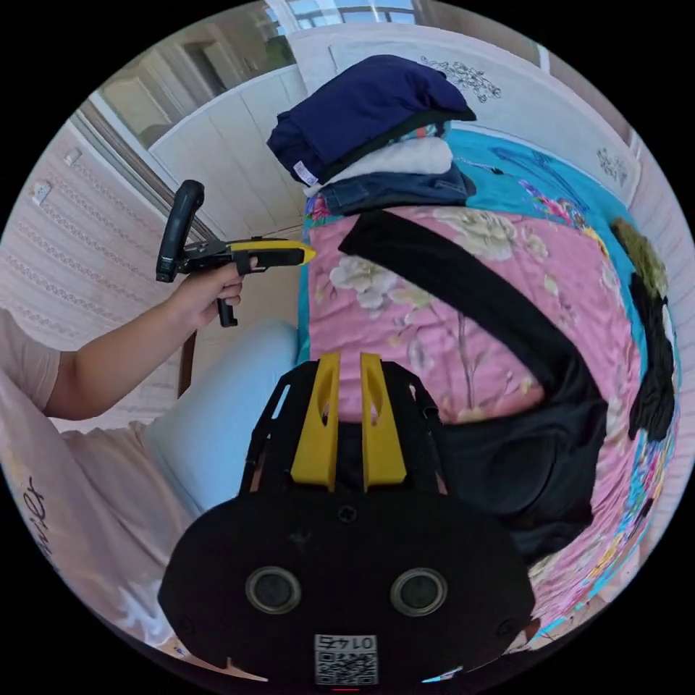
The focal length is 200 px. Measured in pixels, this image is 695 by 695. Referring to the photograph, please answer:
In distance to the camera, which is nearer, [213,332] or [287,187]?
[287,187]

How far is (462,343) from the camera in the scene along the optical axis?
289 mm

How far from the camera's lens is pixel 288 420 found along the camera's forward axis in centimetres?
7.7

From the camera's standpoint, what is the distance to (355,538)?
0.039m

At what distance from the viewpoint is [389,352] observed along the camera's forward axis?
0.313m

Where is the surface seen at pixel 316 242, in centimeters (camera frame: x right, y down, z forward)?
(-6.1, -24.4, 40.1)

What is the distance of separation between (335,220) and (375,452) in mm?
475

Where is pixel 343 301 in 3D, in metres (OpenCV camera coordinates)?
(-0.002, -0.093, 0.348)

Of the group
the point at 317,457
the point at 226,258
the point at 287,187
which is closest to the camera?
the point at 317,457

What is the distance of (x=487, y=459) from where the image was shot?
24.0 cm

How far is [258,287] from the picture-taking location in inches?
45.81

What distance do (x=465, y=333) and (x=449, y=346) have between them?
0.116 ft

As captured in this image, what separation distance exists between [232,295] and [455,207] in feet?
1.591

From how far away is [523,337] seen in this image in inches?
10.50

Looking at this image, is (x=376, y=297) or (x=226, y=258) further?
(x=376, y=297)

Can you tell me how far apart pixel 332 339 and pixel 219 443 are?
0.917ft

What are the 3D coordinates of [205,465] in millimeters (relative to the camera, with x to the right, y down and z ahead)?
(-257, 203, 291)

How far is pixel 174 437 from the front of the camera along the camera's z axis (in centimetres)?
28.0

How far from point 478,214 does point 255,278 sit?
4.019 feet

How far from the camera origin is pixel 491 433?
246 mm

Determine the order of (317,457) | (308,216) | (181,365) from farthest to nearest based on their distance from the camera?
1. (181,365)
2. (308,216)
3. (317,457)

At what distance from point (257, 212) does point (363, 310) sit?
122.5cm

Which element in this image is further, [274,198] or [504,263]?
[274,198]
